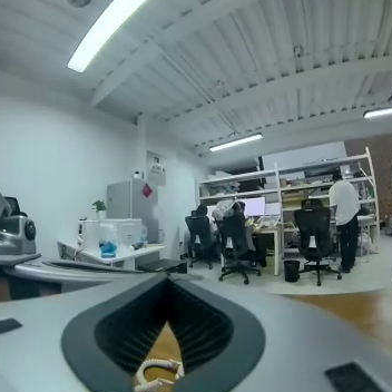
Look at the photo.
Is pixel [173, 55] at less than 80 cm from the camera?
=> no
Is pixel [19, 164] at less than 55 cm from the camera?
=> no
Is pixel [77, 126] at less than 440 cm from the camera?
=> yes
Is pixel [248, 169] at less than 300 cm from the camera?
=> no
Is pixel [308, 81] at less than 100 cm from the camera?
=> no
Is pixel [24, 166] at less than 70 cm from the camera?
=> no
